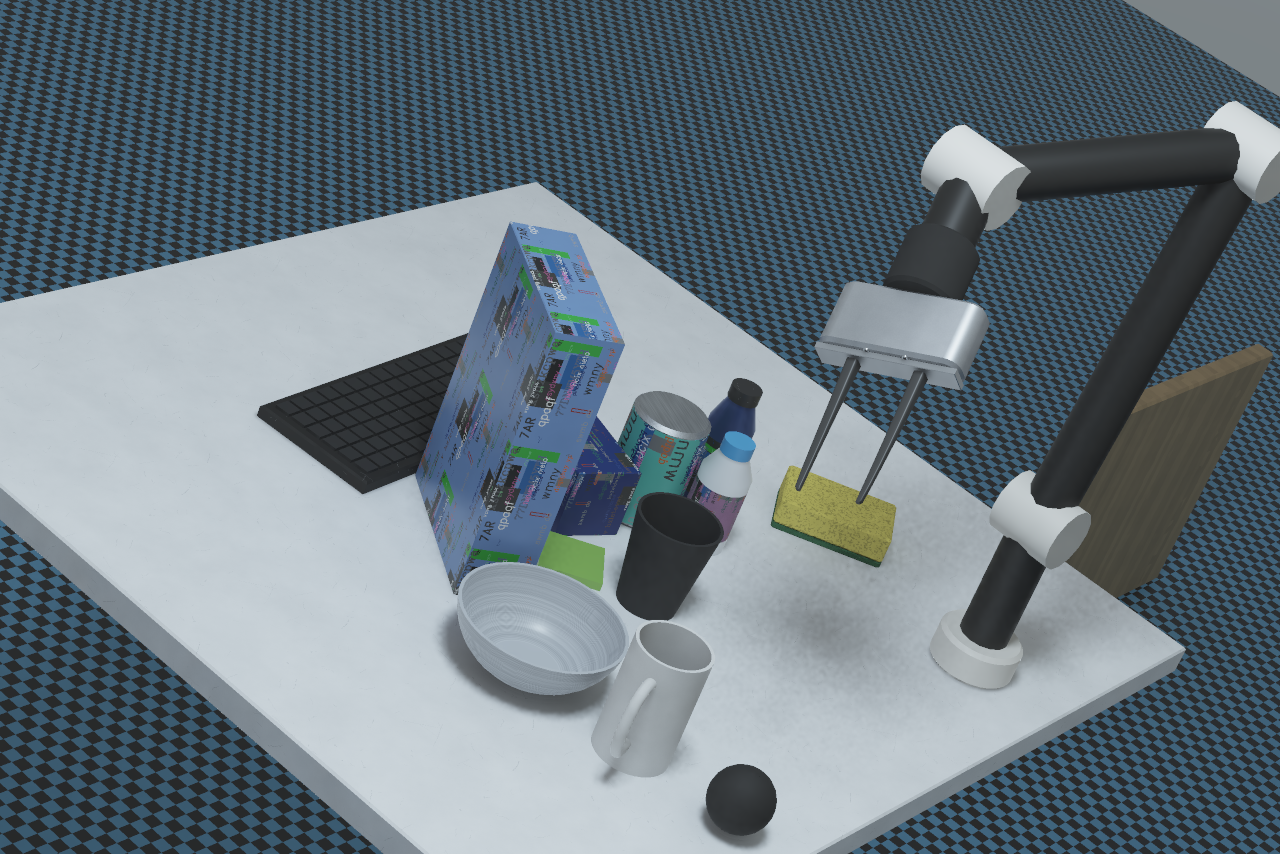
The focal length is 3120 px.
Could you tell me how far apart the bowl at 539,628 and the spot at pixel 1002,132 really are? 3.97 m
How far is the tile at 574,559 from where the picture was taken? 2.74 m
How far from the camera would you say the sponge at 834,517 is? 2.91 m
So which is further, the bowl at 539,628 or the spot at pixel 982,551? The spot at pixel 982,551
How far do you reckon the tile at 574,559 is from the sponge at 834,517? 0.30 m
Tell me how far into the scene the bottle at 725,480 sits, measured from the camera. 2.80 m
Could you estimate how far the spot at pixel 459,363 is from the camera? 2.72 m
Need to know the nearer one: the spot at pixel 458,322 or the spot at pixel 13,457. The spot at pixel 13,457
